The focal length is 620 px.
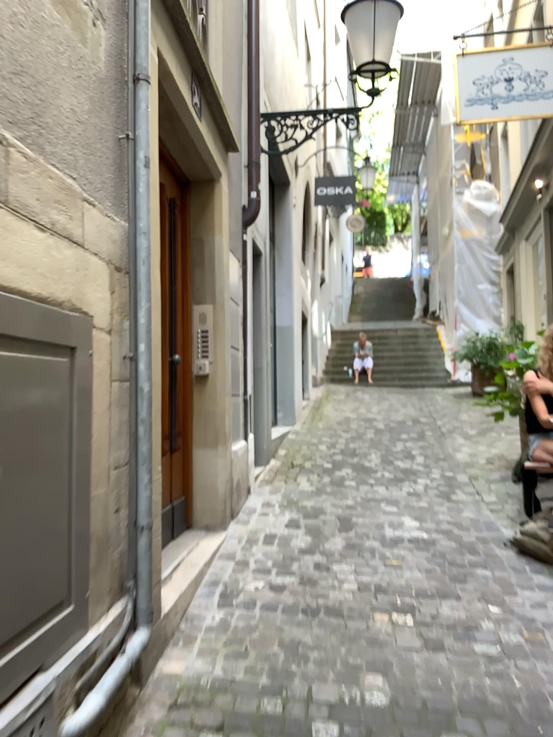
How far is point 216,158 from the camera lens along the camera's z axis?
3531 mm

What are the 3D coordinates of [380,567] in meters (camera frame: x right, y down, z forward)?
(0.53, 1.03, 3.20)

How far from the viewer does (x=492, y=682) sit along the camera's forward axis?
219cm

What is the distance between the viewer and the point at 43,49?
1.52m

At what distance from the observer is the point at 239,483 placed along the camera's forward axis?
4352mm

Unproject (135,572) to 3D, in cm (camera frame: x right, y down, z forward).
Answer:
(-46, 67, 204)

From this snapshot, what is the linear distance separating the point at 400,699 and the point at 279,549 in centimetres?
141

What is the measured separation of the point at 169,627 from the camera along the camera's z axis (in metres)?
2.49

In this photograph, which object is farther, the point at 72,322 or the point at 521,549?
the point at 521,549

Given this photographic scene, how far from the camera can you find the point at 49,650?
1481mm

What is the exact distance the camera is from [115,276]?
76.2 inches

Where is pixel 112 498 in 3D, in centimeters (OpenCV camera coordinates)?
(-50, 40, 190)

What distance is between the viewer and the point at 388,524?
3904 mm

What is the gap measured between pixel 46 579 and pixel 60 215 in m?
0.89

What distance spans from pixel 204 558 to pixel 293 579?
1.60 feet

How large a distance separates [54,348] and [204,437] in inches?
84.9

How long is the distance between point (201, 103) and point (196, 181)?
18.3 inches

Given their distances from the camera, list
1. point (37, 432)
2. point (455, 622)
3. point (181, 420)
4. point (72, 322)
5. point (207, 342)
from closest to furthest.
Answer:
point (37, 432)
point (72, 322)
point (455, 622)
point (181, 420)
point (207, 342)

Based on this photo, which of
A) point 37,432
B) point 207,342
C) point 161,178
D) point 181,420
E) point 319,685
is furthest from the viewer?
point 207,342

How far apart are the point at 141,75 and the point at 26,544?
1.58 meters

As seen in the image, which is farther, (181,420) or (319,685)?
(181,420)

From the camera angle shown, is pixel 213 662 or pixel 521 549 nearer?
pixel 213 662

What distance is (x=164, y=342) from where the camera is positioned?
326cm
